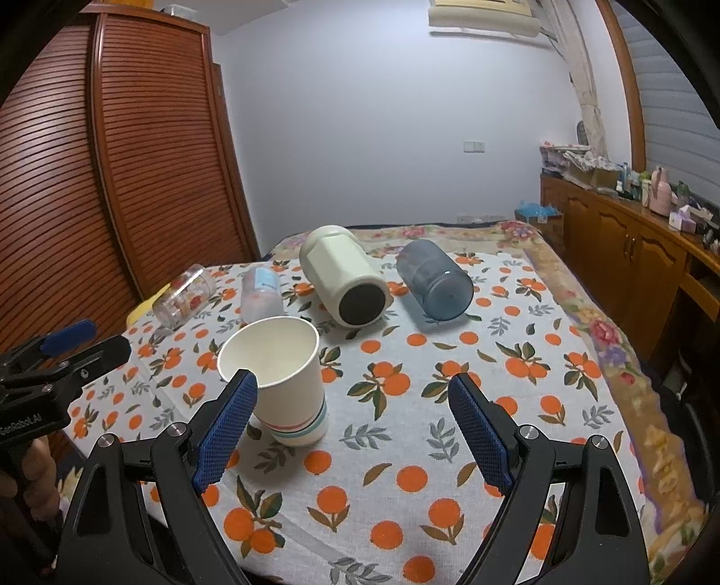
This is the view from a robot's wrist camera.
Looking through the camera, pixel <294, 262> is about 51.3 cm away.
Between pixel <427, 386> and pixel <345, 60>, the object deeper in the scene is pixel <345, 60>.
The estimated depth of pixel <511, 235> from the camera is 114.7 cm.
From the viewpoint of this photo, pixel <354, 191> is 212.3 cm away.
